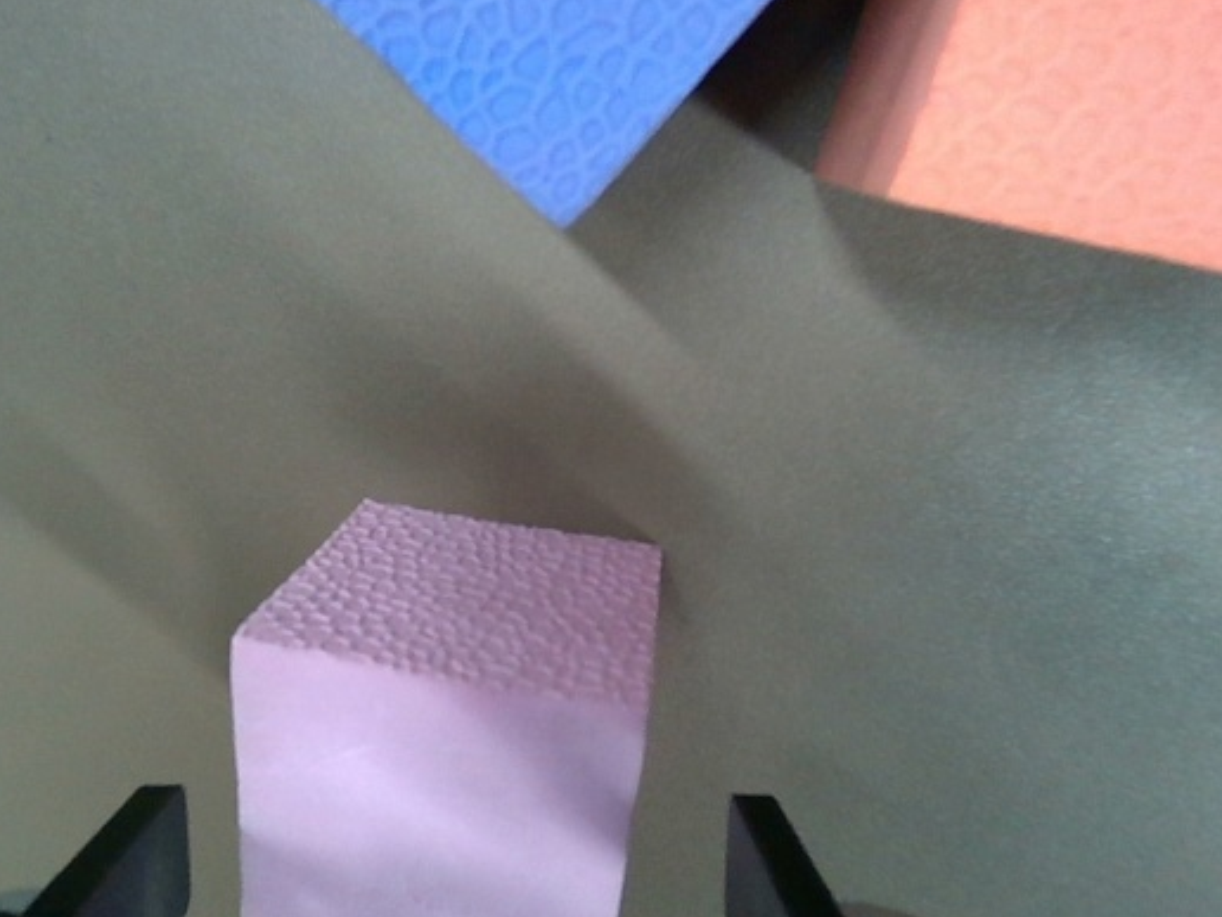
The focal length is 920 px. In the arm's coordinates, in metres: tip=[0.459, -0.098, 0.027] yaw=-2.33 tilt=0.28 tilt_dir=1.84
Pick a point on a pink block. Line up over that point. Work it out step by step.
Pink block: pixel (444, 683)
Going straight down, the gripper lands at: (459, 840)
Error right in the picture: about 0.005 m
Error up in the picture: about 0.047 m
Picture right, in the arm's axes = (cos(yaw), sin(yaw)) = (cos(-2.33), sin(-2.33)) = (-0.688, -0.725)
Picture up, in the arm's axes = (-sin(yaw), cos(yaw)) = (0.725, -0.688)
Move = error right * picture right + error up * picture up = 0.005 * (-0.688, -0.725) + 0.047 * (0.725, -0.688) = (0.031, -0.036) m
Target = tip + move = (0.459, -0.098) + (0.031, -0.036) = (0.490, -0.134) m
Distance to move = sqrt(0.031^2 + (-0.036)^2) = 0.048 m
Lined up already (within 0.02 m)? 0.048 >= 0.02, so no
